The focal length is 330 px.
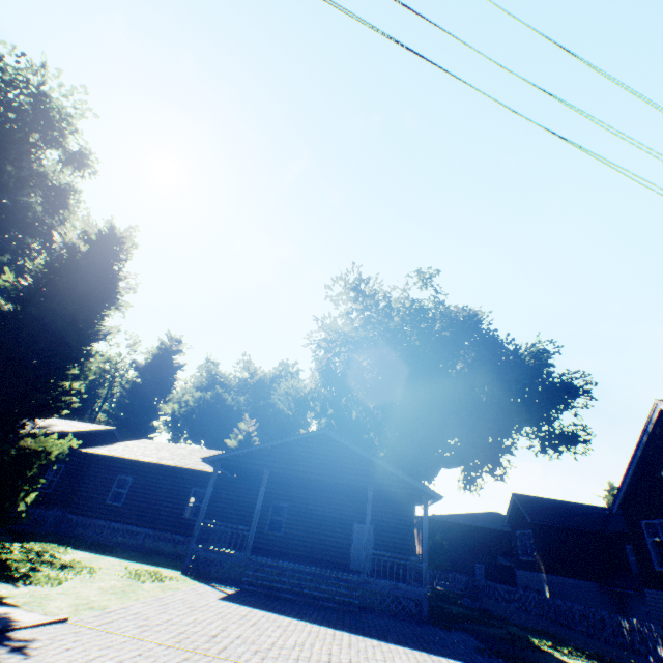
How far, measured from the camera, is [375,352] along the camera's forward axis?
3117cm

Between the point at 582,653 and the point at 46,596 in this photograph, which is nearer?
the point at 46,596

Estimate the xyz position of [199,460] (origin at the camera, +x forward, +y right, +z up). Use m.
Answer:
(22.00, -8.77, -8.56)

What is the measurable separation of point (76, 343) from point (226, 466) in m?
8.97

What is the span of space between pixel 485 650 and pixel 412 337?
25645 mm

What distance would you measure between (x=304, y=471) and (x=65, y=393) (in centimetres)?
1030

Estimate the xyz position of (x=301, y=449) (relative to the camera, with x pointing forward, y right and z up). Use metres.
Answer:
(16.42, -1.46, -5.82)

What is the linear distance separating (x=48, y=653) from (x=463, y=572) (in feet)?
169

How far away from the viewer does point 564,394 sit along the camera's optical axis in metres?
31.8

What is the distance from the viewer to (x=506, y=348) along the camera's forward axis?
34094 mm

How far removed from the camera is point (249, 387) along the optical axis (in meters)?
74.6

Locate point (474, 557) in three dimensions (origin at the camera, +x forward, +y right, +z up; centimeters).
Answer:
(4406, 1907, -3009)

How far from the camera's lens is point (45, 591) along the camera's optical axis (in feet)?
26.9

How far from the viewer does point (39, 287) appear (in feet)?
41.4

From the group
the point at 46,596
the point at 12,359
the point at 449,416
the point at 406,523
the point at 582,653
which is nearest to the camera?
the point at 46,596

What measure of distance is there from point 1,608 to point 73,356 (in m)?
8.45

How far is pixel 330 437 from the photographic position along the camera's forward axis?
16.7 metres

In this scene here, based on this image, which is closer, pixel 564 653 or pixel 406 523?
pixel 564 653

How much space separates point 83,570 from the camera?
36.3 feet

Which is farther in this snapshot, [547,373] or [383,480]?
[547,373]

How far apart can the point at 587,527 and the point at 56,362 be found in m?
36.1

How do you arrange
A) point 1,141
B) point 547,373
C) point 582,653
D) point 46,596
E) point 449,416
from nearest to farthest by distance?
1. point 46,596
2. point 582,653
3. point 1,141
4. point 449,416
5. point 547,373

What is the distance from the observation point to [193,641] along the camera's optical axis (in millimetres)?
6590
